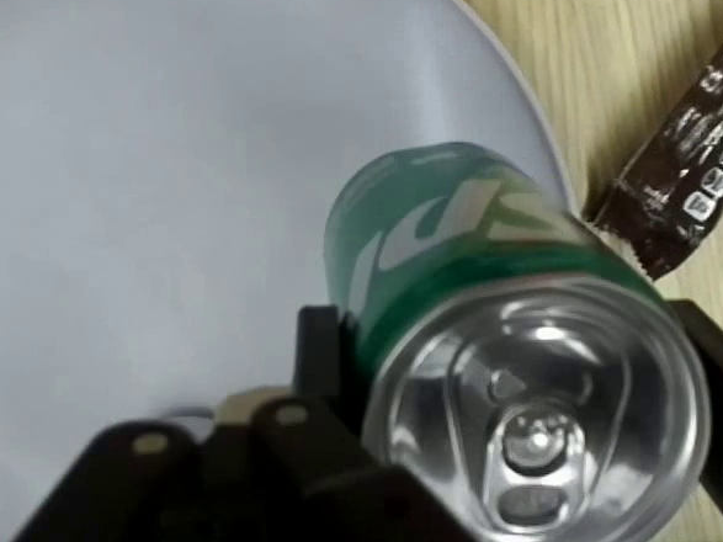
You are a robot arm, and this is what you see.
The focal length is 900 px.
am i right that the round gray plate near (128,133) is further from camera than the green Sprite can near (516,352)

Yep.

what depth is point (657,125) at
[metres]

0.293

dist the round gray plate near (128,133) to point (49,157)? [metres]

0.028

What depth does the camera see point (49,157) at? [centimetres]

29.8

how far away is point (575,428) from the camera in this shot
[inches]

5.6

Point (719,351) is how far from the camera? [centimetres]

14.7

